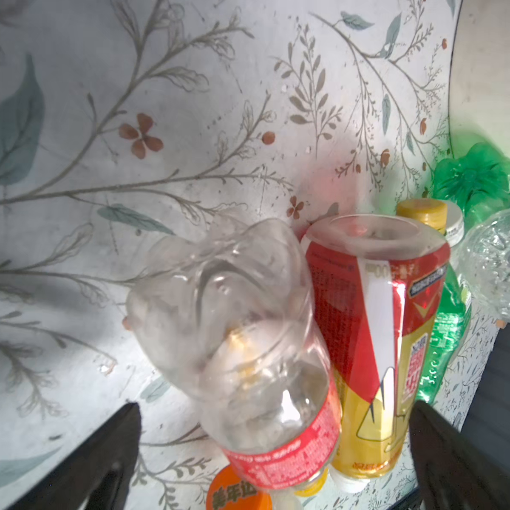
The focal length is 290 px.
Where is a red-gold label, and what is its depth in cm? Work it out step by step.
Position in the image: (283, 468)
Endpoints: (243, 478), (340, 418)
Span in pixels = sqrt((340 - 243)**2 + (478 - 418)**2) = 114 px
Physical span ~ 4.7 cm
Depth = focal length * physical span / span in pixels = 290 * 4.7 / 114 = 12.0 cm
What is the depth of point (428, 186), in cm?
25.5
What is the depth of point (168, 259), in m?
0.12
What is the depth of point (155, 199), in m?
0.11
